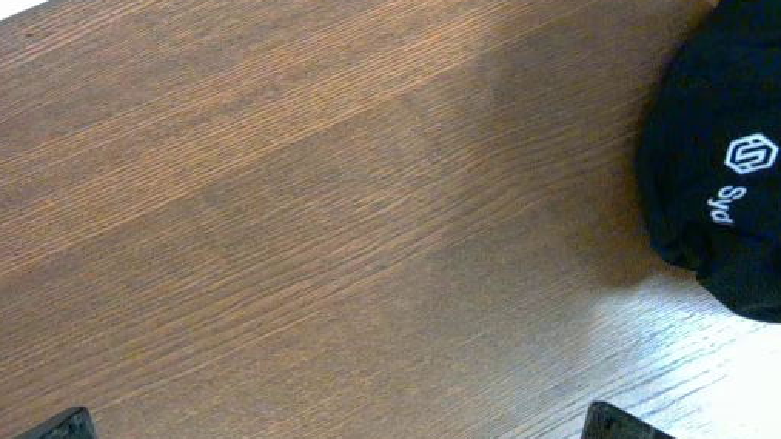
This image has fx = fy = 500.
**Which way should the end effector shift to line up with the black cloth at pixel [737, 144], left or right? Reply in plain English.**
To center on the black cloth at pixel [737, 144], the arm must translate right.

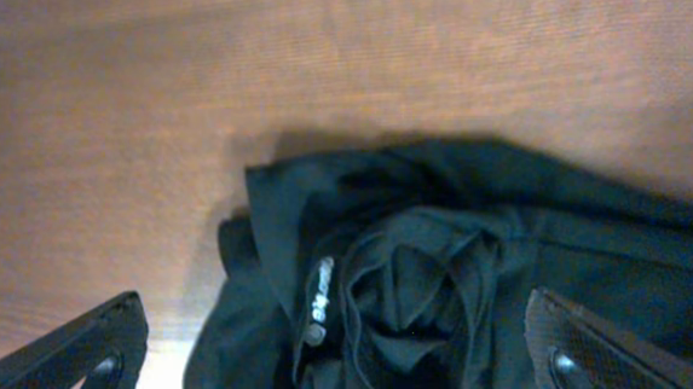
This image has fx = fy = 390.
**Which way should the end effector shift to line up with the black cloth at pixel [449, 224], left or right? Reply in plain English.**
To center on the black cloth at pixel [449, 224], the arm must translate right.

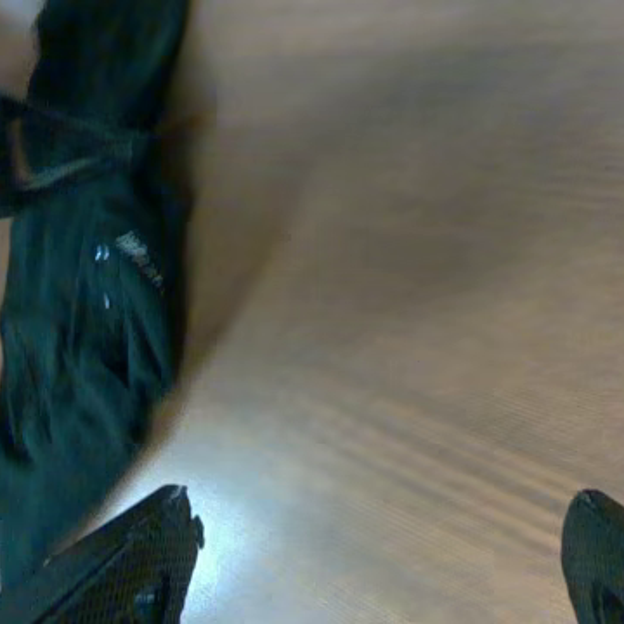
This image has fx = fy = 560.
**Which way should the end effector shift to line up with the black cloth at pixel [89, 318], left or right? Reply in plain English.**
To center on the black cloth at pixel [89, 318], the arm must translate left.

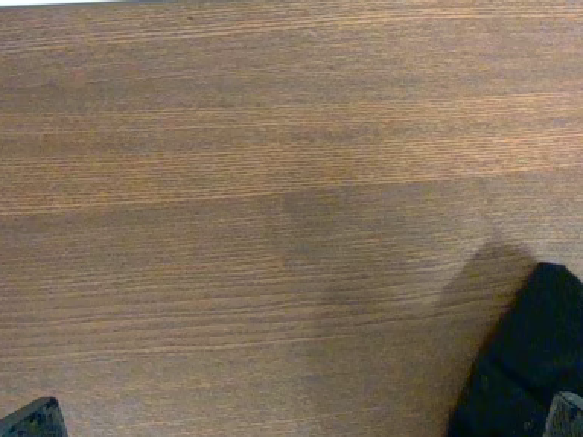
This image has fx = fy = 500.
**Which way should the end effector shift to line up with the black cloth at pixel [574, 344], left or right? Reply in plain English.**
To center on the black cloth at pixel [574, 344], the arm must translate right.

